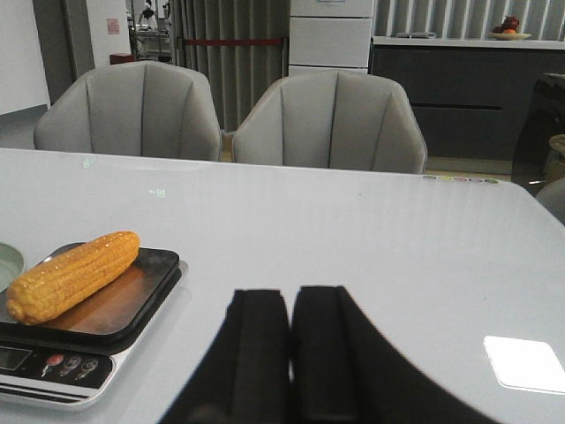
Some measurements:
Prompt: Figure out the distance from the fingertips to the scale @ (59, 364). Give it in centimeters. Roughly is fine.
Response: 30

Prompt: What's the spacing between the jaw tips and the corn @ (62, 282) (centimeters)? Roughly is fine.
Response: 31

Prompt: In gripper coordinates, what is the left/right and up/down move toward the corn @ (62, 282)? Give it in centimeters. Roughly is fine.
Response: 18 left; 12 down

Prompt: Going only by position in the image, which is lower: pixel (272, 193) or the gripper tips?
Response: the gripper tips

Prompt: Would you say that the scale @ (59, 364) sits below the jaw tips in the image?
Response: yes

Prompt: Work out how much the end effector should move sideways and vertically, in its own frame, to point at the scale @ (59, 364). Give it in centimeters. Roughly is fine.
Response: 17 left; 17 down

